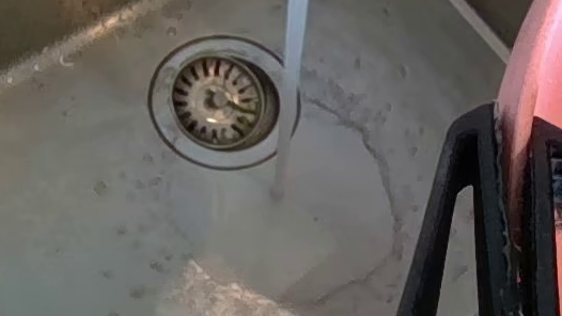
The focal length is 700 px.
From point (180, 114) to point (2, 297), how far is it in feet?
0.57

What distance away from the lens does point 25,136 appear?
543 millimetres

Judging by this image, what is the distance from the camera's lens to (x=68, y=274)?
1.684 ft

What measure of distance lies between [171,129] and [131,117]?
2.9 centimetres

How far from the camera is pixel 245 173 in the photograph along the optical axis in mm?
554

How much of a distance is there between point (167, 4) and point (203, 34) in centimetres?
3.7

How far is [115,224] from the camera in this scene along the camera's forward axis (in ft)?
1.73

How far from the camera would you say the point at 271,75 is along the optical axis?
58.4cm

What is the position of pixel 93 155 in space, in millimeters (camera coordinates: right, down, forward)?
(-130, -2, 544)

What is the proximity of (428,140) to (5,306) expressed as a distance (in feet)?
1.08

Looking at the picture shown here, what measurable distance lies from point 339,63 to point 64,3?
0.21 metres

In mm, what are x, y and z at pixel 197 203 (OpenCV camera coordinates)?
(-58, 33, 541)

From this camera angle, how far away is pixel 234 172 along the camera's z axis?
55.4 centimetres

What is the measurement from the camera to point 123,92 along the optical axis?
0.56m

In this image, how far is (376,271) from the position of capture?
21.13 inches

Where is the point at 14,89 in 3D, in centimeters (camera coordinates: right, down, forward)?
(-18.5, -5.0, 55.4)

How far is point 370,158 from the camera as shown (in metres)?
0.57

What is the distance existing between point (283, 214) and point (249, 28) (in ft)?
0.53
